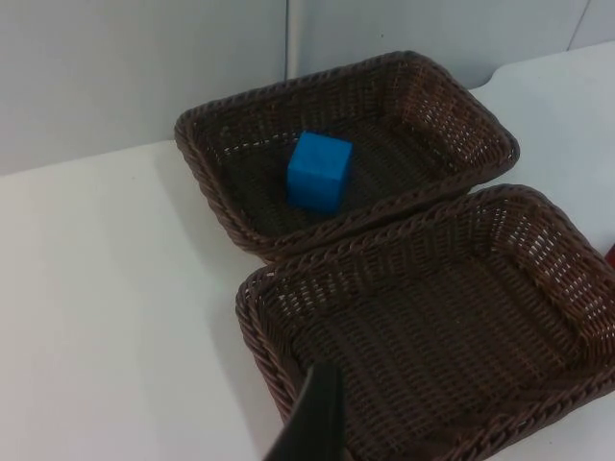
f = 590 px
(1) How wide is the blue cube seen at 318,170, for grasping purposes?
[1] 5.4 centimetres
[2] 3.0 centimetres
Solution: [1] 5.4 centimetres
